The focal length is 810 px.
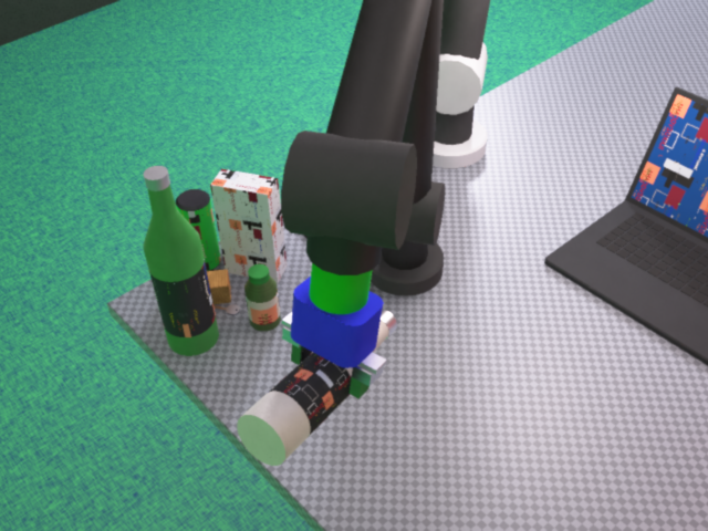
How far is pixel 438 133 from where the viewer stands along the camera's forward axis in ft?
4.873

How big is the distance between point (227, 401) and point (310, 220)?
0.491 meters

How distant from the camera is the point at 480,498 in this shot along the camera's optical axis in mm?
998

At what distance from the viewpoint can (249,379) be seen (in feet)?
3.745

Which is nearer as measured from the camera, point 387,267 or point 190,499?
point 387,267

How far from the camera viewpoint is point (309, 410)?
79.4cm

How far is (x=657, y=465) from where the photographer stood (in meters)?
1.029

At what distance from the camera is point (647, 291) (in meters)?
1.237

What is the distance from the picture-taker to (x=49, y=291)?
2201 mm

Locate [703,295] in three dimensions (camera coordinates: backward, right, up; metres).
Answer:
(-1.227, 0.522, -0.045)

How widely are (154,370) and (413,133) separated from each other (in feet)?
3.771

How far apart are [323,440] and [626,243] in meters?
0.603

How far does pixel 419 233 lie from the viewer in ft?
3.866

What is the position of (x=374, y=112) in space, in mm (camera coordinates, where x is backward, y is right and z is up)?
(-731, 18, 138)

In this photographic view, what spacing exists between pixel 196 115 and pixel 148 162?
29.8cm

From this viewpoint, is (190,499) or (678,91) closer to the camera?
(678,91)

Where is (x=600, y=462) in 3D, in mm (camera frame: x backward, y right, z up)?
(-1032, 310, -249)

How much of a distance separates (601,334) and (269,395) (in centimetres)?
59.3

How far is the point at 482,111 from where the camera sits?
1.638 meters

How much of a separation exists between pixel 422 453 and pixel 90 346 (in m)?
1.257
